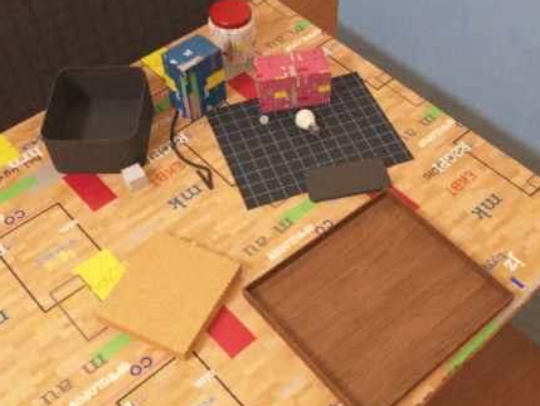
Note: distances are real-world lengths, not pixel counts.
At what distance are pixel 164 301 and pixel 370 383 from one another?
312 millimetres

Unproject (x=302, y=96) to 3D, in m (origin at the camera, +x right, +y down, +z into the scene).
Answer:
(0.059, -0.192, 1.231)

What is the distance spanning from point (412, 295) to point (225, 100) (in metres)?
0.516

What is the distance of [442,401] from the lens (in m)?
1.721

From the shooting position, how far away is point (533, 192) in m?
1.110

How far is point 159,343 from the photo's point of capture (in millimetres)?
939

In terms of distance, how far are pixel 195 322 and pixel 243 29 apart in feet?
1.899

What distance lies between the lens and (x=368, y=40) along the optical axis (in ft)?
5.495

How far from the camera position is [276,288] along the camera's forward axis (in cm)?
101.0

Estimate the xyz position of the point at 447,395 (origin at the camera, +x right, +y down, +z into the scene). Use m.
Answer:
(0.460, 0.498, 1.731)

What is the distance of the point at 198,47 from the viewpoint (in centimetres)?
118.1

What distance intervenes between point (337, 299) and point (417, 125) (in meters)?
0.394

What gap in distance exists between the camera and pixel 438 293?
0.994 metres

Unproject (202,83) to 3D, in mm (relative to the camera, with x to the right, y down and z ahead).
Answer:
(-117, -206, 1195)

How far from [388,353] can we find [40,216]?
59.1 cm

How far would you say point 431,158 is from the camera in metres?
1.165

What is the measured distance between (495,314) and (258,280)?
1.136 feet

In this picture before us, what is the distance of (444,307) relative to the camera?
979mm
